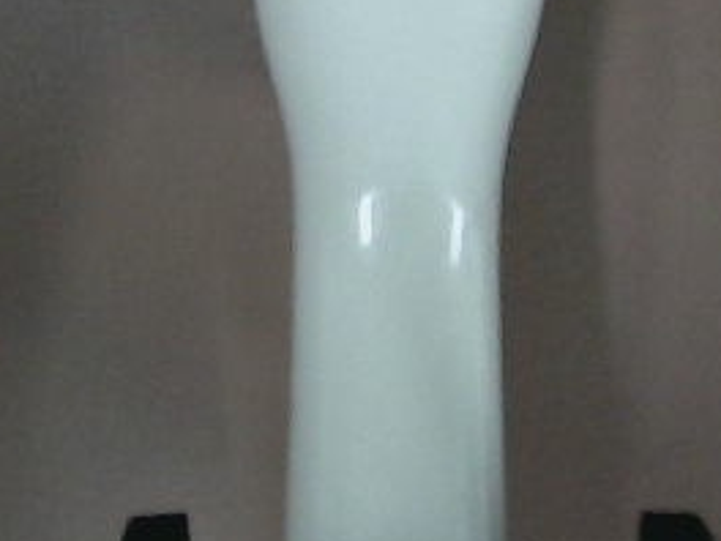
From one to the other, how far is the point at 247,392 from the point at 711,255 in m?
0.078

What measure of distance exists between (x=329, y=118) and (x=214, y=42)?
60mm

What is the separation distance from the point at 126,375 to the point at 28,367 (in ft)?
0.052

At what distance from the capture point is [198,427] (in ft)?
0.682

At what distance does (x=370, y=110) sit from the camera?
0.142 meters

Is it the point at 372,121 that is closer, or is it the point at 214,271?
the point at 372,121

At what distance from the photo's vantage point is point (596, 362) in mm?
209

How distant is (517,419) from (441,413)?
0.072 m

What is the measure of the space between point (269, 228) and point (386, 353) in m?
0.066

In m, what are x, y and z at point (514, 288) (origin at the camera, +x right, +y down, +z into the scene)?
(0.025, 0.003, 0.206)

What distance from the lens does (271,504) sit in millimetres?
211

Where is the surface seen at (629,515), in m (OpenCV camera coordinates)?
(0.044, 0.040, 0.214)

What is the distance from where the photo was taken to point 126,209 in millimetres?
201

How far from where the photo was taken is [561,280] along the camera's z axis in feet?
0.676

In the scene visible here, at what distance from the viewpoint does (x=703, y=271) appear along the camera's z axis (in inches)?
8.15

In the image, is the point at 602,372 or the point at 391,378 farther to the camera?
the point at 602,372

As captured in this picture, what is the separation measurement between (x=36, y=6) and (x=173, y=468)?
77 millimetres

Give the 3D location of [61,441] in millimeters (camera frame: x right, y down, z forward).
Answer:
(-48, 27, 207)

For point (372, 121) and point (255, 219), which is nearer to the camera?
point (372, 121)

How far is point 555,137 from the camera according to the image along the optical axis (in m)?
0.202

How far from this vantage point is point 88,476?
0.209 m
